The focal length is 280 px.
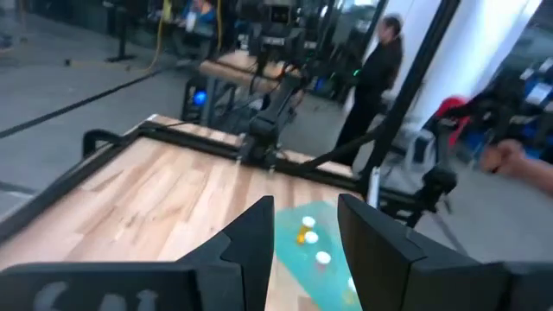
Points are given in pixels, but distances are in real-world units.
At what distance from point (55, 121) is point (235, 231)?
3.04m

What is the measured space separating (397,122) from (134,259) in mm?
748

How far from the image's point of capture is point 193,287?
0.120 feet

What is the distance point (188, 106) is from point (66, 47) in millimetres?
2754

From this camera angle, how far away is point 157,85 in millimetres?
3826

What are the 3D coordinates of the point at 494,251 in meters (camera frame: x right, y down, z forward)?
(1.993, 0.865, 2.559)

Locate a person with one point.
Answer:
[376, 78]

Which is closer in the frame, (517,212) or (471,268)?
(471,268)

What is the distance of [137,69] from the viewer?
157.35 inches

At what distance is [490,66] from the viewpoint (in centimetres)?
358.1

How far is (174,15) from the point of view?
138.70 inches

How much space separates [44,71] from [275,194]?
12.286ft

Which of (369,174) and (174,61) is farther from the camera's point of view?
(174,61)

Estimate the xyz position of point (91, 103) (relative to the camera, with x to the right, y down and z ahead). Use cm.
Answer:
(-194.1, -56.9, 286.1)

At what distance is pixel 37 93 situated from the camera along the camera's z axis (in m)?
2.70

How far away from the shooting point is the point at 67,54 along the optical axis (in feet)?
12.43

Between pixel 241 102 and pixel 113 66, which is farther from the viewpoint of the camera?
pixel 113 66

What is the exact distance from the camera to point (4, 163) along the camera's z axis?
1.81 meters
